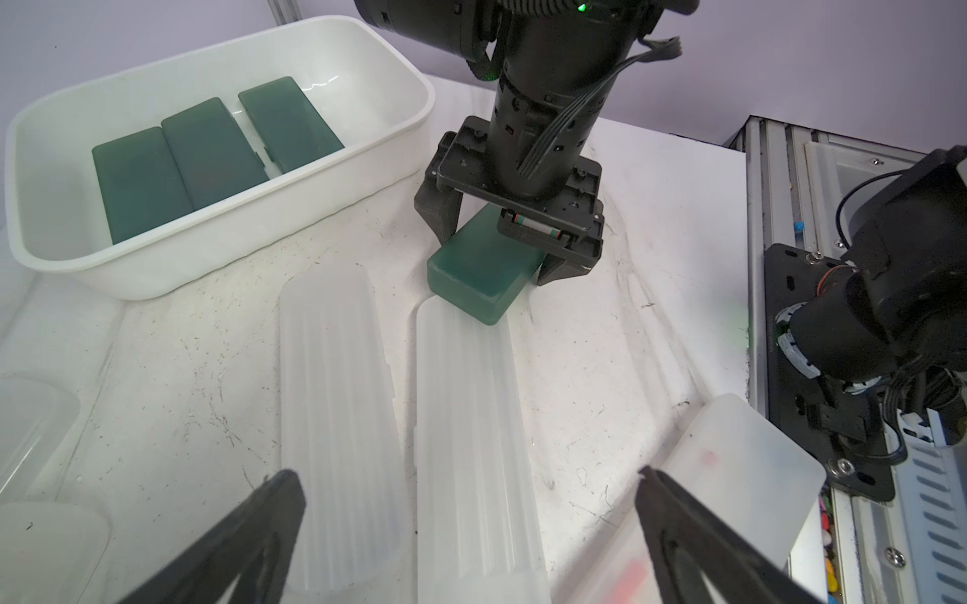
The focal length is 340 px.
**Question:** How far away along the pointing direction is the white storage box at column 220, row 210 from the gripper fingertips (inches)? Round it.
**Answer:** Approximately 8 inches.

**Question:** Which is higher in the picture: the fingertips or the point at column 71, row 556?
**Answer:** The fingertips.

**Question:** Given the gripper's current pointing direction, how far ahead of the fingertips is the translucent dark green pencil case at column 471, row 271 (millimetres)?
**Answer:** Approximately 182 millimetres.

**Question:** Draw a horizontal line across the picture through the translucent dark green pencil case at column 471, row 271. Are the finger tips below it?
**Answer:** Yes.

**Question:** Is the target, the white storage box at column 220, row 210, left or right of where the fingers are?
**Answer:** Left.

